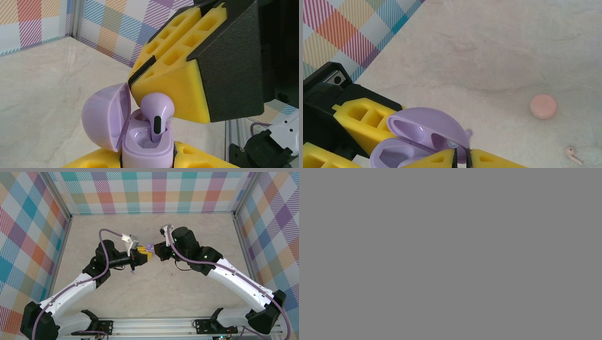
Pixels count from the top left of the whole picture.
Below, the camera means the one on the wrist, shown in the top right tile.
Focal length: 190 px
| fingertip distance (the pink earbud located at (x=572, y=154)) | 0.312 m |
